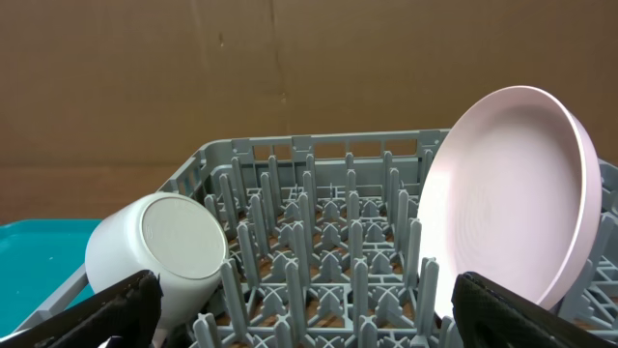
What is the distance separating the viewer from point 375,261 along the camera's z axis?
0.337 metres

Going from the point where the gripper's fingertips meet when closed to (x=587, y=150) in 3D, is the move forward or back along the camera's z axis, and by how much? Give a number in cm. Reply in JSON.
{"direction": "forward", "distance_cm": 6.8}

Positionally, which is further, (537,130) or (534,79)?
(534,79)

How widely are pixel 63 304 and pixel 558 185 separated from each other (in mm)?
340

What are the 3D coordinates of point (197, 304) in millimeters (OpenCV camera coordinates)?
(-90, 109, 258)

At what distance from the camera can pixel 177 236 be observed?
0.867 feet

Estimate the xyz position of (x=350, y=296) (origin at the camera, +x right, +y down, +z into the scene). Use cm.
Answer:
(4.3, 12.3, 31.1)

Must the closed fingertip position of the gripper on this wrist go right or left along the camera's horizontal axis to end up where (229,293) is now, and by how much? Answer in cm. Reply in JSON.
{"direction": "left", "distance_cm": 6.3}

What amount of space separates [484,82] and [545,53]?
3.79 inches

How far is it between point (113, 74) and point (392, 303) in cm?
66.6

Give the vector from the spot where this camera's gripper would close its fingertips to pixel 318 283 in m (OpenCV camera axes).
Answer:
(0.012, 0.080, 0.230)

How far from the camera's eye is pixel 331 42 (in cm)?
54.4

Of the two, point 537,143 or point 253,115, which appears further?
point 253,115

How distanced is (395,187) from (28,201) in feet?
2.172

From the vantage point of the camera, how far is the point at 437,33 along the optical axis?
0.516m

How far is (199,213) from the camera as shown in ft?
0.986

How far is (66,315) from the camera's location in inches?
2.54

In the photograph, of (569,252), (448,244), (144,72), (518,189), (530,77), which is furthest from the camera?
(144,72)

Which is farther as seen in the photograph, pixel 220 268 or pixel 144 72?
pixel 144 72

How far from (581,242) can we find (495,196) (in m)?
0.107

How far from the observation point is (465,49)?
0.520 m

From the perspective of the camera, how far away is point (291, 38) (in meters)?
0.550

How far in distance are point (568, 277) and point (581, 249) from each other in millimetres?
16

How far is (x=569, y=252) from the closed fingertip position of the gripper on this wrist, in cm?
14.5

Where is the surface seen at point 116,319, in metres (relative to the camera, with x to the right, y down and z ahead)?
(-0.045, 0.035, 0.074)

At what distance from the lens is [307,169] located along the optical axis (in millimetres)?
486

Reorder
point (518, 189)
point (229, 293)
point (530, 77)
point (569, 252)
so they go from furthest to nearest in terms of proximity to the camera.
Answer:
point (530, 77) > point (229, 293) > point (518, 189) > point (569, 252)
